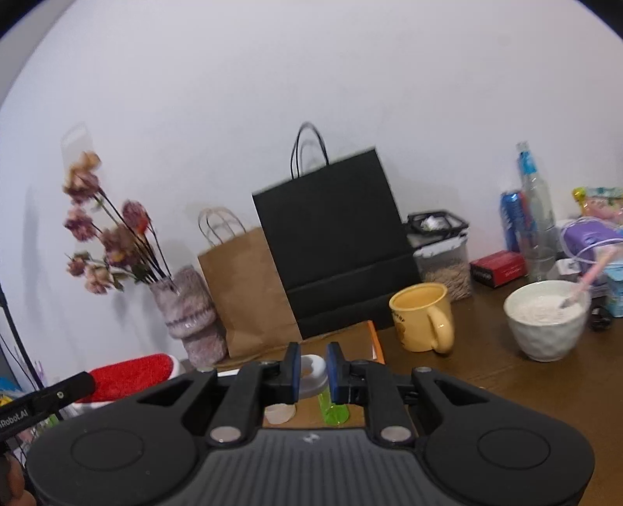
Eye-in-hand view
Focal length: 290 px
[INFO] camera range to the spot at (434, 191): 0.56 metres
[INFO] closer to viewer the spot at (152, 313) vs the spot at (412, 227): the spot at (412, 227)
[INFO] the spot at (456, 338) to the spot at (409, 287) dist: 0.14 metres
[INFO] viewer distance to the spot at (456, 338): 0.41 metres
